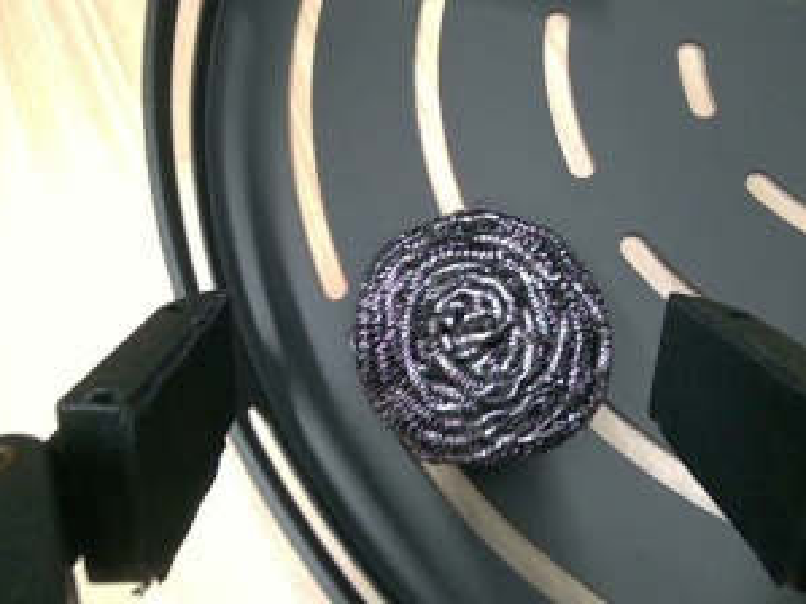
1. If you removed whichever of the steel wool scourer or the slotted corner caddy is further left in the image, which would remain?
the slotted corner caddy
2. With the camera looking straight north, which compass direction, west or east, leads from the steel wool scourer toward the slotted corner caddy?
east
